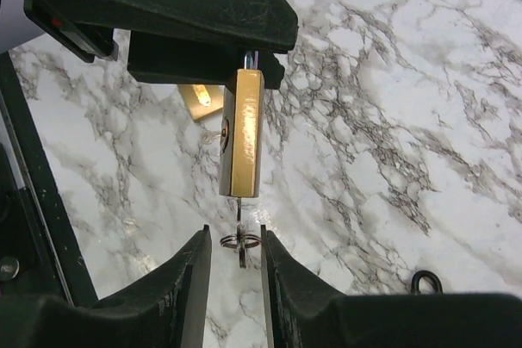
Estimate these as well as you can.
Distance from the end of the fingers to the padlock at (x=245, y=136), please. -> about 5.0 centimetres
